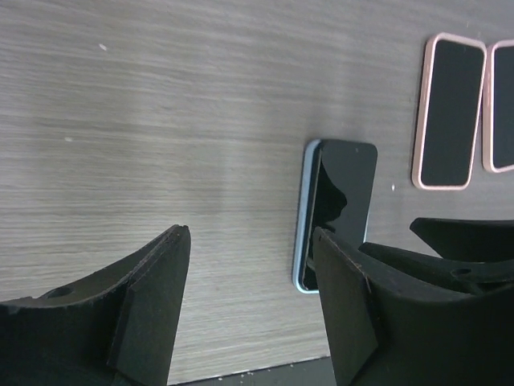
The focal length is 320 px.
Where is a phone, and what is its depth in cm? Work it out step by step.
Position in the image: (452, 80)
Edge pixels: (440, 190), (457, 36)
Apparent size = sqrt((457 - 440)**2 + (190 - 36)**2) = 155 px
Physical size ~ 16.8 cm
Distance = focal length * physical size / apparent size = 320 * 16.8 / 155 = 34.7 cm
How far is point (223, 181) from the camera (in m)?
0.28
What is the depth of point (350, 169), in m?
0.30
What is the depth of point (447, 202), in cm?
37.9
